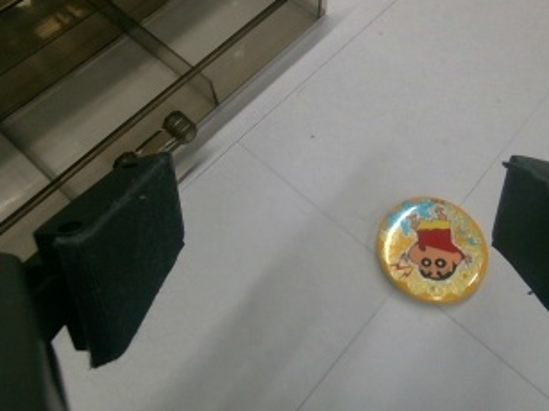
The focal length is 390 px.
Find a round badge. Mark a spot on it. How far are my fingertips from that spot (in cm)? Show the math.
Where the fingertips would meet: pixel (330, 194), depth ≈ 10.8 cm
Round badge: pixel (430, 243), depth ≈ 15.2 cm
Forward = object depth - fingertip depth = 15.2 - 10.8 = 4.4 cm
Right of the fingertips ≈ 4.1 cm
Down from the fingertips ≈ 1.7 cm
Total distance = sqrt(forward^2 + right^2 + down^2) = sqrt(4.4^2 + 4.1^2 + 1.7^2) = 6.2 cm
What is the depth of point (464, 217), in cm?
15.9
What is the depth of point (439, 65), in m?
0.192
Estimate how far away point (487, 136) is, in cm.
17.8
